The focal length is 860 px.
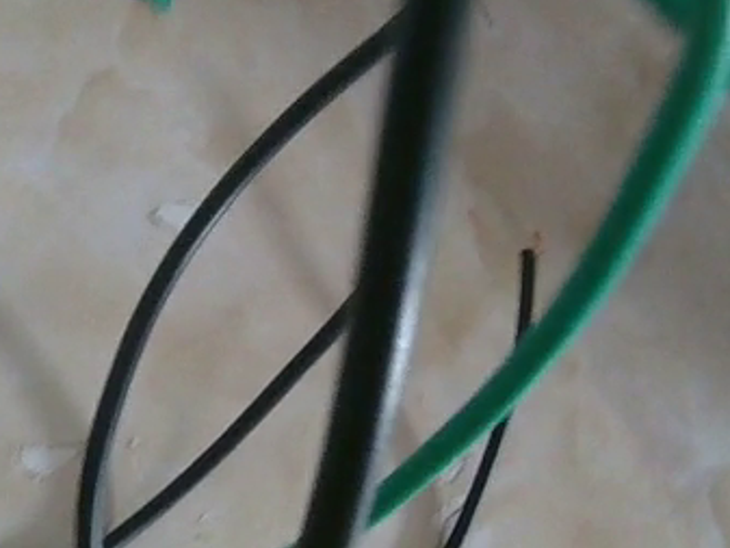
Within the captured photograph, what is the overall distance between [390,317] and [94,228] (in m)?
0.111

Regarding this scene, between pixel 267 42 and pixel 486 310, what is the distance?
75 mm

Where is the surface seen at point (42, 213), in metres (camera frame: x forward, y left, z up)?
(0.140, 0.054, 0.010)

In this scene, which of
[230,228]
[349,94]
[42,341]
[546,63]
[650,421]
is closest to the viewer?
[42,341]

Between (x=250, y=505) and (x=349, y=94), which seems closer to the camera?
(x=250, y=505)

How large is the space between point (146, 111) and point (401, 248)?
12.6 cm

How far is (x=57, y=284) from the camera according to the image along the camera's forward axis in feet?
0.449

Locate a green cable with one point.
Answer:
(590, 306)

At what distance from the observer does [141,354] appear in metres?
0.141

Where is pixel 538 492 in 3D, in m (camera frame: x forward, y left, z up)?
(0.186, -0.037, -0.047)

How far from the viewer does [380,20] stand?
20.8cm

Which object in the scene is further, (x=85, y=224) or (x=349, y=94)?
(x=349, y=94)

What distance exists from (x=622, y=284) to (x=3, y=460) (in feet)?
0.533

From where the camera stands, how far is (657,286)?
0.778ft

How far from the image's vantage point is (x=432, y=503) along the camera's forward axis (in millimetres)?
167

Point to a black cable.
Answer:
(377, 338)

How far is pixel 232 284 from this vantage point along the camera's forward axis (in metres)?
0.158

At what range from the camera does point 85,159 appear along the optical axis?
0.488ft

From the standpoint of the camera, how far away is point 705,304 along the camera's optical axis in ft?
0.812
